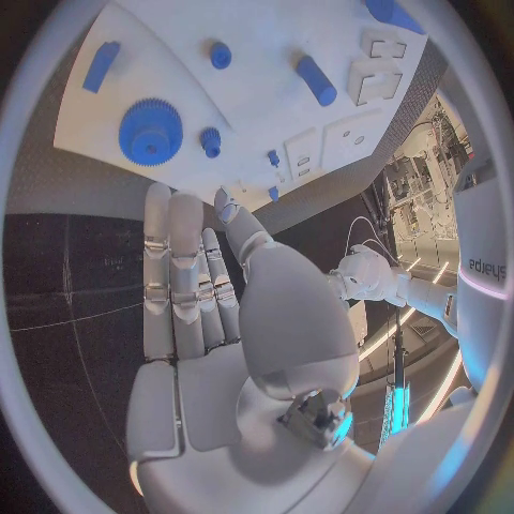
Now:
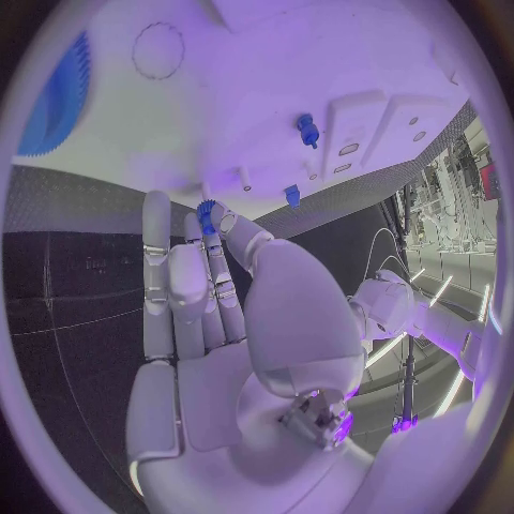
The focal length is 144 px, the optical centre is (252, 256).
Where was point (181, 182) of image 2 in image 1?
[207, 188]
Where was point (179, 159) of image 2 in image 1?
[209, 176]
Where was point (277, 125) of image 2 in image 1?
[258, 157]
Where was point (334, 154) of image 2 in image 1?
[294, 166]
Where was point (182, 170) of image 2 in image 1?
[209, 182]
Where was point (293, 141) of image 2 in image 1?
[268, 163]
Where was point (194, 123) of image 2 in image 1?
[218, 161]
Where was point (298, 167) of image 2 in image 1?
[274, 176]
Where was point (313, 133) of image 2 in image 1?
[275, 159]
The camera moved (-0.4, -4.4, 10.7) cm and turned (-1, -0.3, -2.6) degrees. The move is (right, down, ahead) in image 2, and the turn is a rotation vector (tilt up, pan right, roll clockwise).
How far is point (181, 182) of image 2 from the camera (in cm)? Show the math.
In image 1: (207, 188)
Lens distortion: too large to triangulate
Estimated depth ~ 11.8 cm
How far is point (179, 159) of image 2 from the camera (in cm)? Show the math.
In image 1: (209, 176)
Lens distortion: too large to triangulate
Estimated depth ~ 9.2 cm
